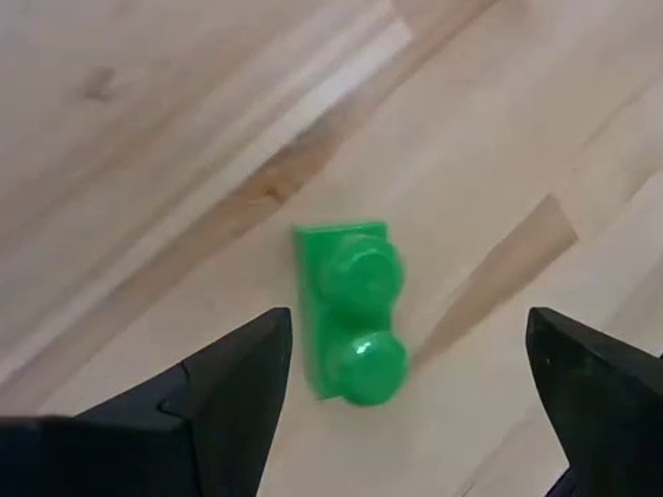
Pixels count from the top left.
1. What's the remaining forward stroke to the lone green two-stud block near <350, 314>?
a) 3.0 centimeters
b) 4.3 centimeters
b) 4.3 centimeters
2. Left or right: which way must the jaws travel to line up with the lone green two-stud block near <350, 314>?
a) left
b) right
a) left
